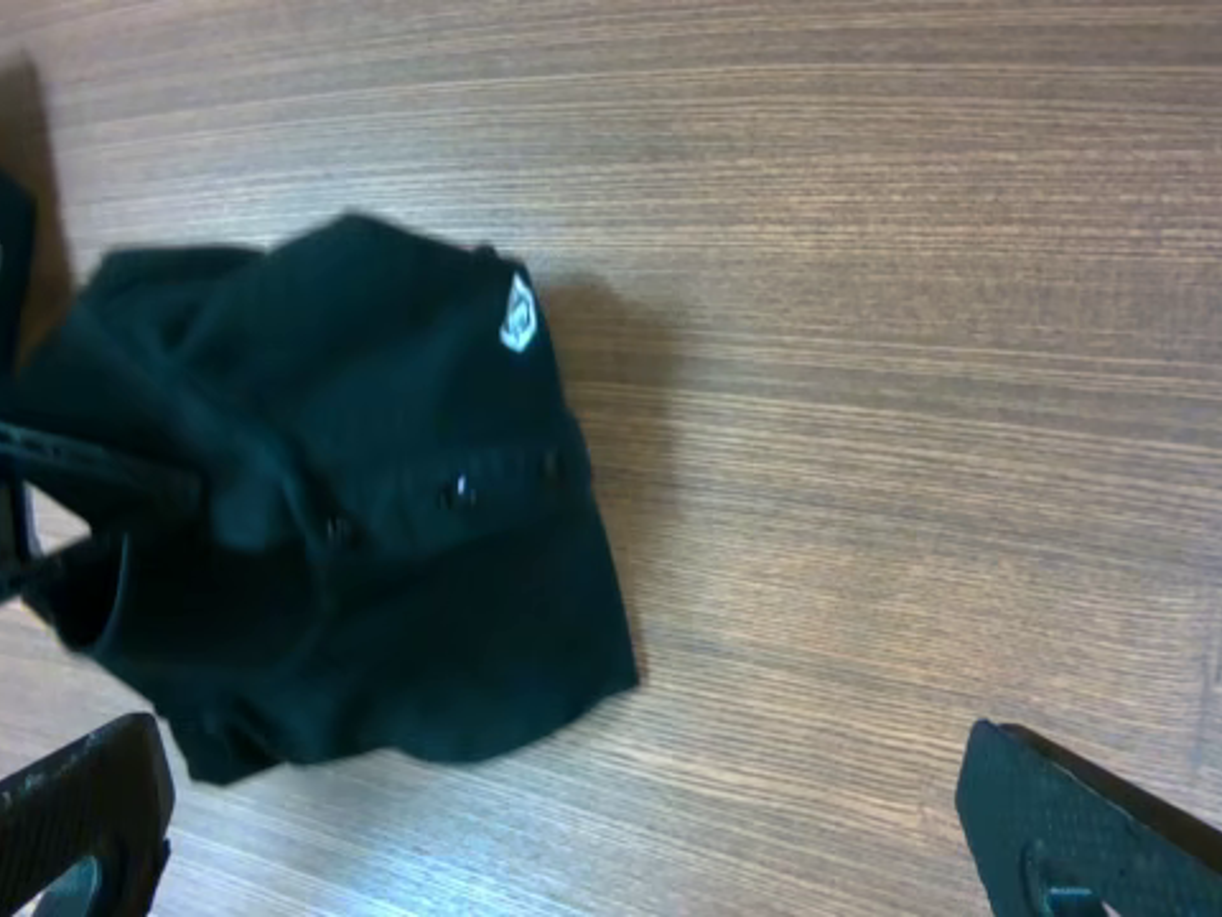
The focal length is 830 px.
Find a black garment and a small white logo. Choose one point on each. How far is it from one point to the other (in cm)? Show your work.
Black garment: at (378, 610), depth: about 27.5 cm
Small white logo: at (520, 327), depth: about 26.5 cm
Offset in the image plane: about 10.4 cm
Depth offset = 27.5 - 26.5 = 1.0 cm
Distance = sqrt(offset in the image plane^2 + depth offset^2) = sqrt(10.4^2 + 1.0^2) = 10.4 cm
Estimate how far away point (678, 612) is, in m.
0.320
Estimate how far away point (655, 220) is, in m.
0.337
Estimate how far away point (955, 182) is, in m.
0.296
